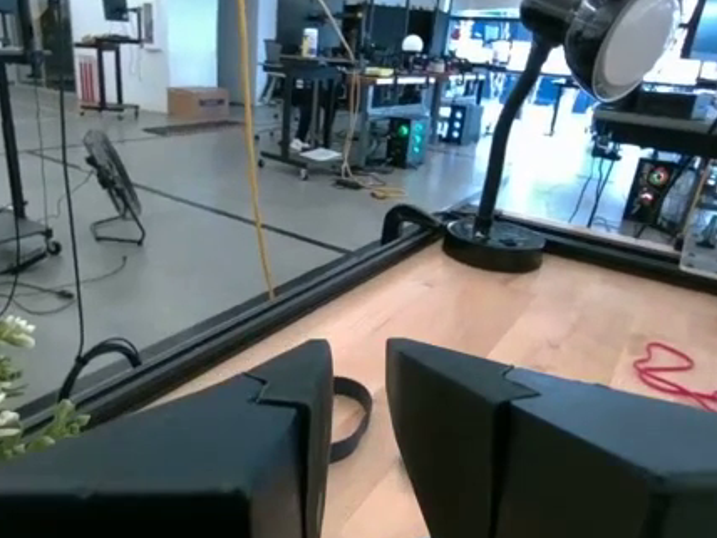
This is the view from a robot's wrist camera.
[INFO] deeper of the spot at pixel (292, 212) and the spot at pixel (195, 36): spot at pixel (195, 36)
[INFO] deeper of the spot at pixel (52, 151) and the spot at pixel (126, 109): spot at pixel (126, 109)
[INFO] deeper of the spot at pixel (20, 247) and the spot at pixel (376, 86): spot at pixel (376, 86)
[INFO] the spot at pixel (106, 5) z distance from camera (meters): 4.68
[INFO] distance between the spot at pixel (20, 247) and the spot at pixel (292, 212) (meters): 1.58
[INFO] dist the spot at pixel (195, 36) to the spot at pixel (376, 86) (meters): 2.09
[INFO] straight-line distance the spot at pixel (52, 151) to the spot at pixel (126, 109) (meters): 1.70
